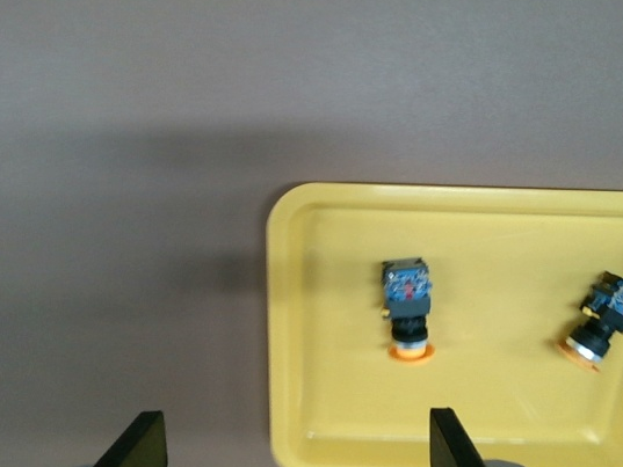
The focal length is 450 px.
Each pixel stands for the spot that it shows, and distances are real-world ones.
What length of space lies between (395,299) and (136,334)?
0.735 feet

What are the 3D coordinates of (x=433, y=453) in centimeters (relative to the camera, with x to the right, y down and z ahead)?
(4.0, 7.2, 14.1)

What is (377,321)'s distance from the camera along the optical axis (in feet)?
1.235

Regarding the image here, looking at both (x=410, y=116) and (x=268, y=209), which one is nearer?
(x=410, y=116)

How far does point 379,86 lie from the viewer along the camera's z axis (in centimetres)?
32.9

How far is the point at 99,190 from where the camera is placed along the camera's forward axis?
0.359m

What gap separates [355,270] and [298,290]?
4.9 centimetres

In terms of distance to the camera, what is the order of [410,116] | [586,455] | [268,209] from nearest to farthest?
[410,116]
[268,209]
[586,455]

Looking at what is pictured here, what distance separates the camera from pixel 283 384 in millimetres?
370

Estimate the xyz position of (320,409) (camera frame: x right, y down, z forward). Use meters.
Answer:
(0.009, 0.161, 0.401)

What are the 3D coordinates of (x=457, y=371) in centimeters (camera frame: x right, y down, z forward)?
(12.8, 12.1, 38.4)

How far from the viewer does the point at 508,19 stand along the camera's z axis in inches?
12.33

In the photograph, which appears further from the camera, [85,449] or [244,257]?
[85,449]

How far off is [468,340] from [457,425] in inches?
10.45

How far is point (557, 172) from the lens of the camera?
337 millimetres

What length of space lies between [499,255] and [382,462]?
0.210 metres

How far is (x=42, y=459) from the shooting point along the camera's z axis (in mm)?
428

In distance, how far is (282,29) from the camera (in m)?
0.323

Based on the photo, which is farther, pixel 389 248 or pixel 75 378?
pixel 75 378

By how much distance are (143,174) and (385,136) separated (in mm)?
188

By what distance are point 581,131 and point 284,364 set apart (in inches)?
11.47

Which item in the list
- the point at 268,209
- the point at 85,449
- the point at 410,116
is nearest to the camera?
the point at 410,116

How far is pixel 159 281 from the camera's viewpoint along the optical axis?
37.6 cm
